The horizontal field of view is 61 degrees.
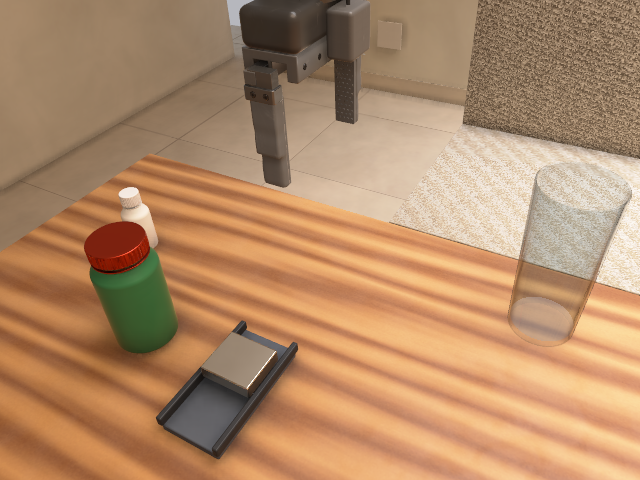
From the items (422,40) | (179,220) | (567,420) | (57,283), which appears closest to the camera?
(567,420)

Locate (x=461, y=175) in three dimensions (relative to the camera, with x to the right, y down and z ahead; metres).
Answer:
(0.355, -0.162, 1.366)

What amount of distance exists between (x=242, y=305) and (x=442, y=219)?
0.68 metres

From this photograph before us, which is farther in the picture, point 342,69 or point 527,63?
point 527,63

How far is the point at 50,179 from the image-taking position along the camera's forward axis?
2.40 metres

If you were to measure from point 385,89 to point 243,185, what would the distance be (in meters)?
2.24

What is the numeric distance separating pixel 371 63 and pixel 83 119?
1.48 m

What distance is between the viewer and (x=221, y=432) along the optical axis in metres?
0.53

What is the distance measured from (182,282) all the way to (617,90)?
45.96 inches

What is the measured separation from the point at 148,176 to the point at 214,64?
8.556 feet

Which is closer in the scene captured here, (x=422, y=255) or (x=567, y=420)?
(x=567, y=420)

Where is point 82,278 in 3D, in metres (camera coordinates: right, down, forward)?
(-0.316, 0.051, 0.723)

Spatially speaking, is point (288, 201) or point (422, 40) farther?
point (422, 40)

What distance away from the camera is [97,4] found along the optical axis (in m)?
2.50

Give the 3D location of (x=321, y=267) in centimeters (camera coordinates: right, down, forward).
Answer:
(0.2, 3.6, 71.9)

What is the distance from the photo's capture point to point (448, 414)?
1.774 feet

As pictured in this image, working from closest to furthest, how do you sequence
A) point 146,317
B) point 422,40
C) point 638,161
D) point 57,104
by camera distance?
point 146,317 < point 638,161 < point 57,104 < point 422,40

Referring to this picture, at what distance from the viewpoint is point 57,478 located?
1.665ft

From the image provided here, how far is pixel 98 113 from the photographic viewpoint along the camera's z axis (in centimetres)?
267.2

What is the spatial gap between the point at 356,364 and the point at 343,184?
5.612ft

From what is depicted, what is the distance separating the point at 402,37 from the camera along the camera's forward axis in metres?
2.73

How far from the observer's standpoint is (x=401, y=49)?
109.06 inches

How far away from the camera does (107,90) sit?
2681mm
